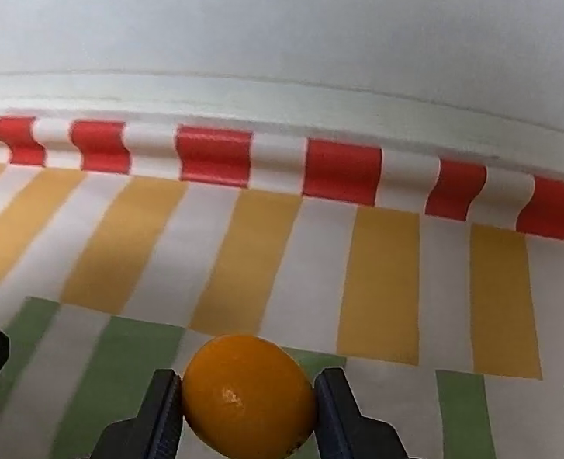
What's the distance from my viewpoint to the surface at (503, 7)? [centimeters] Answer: 21.8
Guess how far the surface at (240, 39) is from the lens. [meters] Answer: 0.256
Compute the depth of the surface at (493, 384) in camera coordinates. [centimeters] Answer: 18.9
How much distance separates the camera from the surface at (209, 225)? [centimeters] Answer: 26.0
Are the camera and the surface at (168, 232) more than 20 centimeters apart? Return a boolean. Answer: True
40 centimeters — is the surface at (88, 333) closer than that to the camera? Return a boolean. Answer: True
